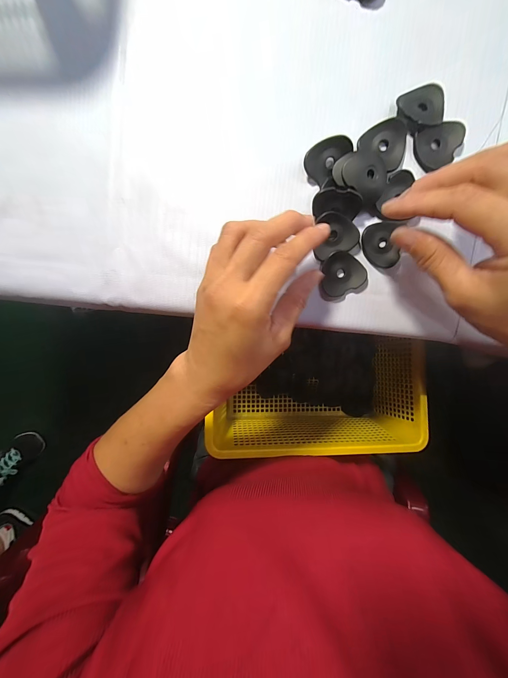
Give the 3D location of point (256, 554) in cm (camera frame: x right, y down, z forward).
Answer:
(0.2, 14.2, 17.7)

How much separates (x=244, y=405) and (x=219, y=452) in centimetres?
11.9

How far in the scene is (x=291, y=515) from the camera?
205mm

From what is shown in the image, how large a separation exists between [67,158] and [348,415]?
484mm

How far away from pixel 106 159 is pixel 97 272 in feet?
0.300

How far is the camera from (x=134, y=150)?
0.216m

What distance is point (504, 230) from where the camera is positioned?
13.2 cm

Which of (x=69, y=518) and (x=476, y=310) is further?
(x=69, y=518)

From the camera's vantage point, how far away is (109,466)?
22.9 centimetres

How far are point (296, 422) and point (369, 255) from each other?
292mm

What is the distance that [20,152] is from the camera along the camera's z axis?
0.713 feet

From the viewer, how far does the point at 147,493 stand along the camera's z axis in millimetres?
261

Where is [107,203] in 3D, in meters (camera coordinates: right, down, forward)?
(-0.121, -0.111, 0.220)

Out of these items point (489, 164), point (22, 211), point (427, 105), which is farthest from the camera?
point (22, 211)

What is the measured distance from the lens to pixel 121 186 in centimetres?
21.8

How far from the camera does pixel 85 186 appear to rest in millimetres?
220

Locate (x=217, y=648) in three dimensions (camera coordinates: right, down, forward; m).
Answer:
(-0.019, 0.160, 0.138)

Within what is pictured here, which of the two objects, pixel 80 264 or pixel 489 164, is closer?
pixel 489 164

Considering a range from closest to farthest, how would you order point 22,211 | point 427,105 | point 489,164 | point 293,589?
point 489,164 → point 293,589 → point 427,105 → point 22,211

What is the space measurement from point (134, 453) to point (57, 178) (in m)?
0.235

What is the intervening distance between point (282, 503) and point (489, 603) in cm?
13.4

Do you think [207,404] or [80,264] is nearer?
[207,404]

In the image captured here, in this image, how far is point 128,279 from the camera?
226 mm
